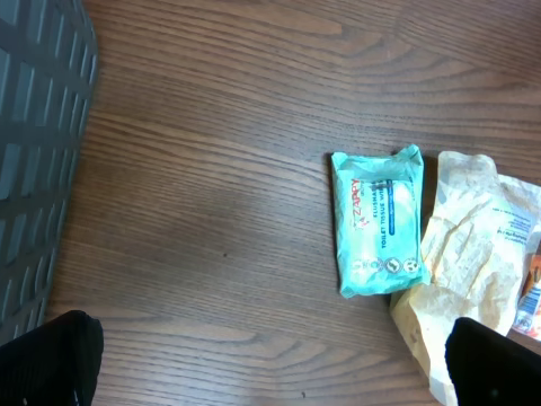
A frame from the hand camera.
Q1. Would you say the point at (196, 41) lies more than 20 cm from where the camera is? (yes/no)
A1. Yes

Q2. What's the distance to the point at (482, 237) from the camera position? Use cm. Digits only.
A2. 30.0

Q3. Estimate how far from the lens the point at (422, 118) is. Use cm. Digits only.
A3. 33.2

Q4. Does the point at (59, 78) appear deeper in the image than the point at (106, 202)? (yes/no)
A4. No

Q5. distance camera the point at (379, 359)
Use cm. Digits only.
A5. 34.8

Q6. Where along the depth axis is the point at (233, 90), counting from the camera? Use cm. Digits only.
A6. 31.2

